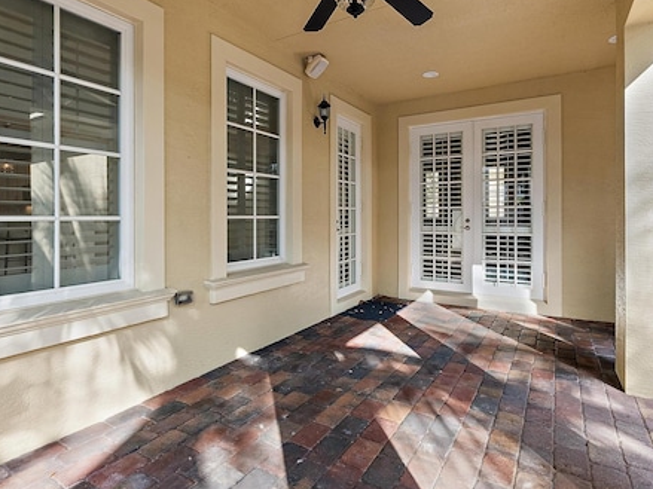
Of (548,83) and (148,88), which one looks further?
(548,83)

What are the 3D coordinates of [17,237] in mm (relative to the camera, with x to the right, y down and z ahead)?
(-1602, -46, 2042)

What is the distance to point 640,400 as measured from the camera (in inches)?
93.3

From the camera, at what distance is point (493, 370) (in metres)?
2.85

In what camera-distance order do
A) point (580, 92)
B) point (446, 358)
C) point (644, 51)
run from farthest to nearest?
point (580, 92) > point (446, 358) > point (644, 51)

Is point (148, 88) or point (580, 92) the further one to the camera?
point (580, 92)

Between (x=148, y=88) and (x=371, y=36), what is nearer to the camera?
(x=148, y=88)

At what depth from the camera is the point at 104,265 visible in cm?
244

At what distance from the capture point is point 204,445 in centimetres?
202

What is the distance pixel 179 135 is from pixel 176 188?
364 millimetres

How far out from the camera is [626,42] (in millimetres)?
2334

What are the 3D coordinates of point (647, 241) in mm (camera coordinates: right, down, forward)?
(2016, -23, 2310)

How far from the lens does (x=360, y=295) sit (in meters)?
5.06

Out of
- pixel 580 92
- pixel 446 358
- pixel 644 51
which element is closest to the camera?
pixel 644 51

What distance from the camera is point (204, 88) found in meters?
2.80

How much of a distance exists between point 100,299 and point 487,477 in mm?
2226

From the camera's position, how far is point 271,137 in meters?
3.59

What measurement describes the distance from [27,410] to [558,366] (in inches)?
134

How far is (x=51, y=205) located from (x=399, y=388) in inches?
93.5

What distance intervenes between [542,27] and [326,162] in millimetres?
2326

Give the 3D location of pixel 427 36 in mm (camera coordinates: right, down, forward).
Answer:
(896, -1841, 3226)

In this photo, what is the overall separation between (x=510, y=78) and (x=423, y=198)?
1766 millimetres

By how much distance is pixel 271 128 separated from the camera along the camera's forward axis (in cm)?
361
